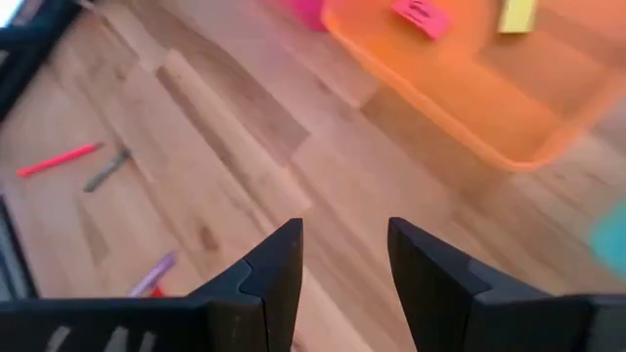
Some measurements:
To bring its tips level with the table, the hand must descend 159 mm.
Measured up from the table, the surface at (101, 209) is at 0 mm.
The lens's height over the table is 266 mm.
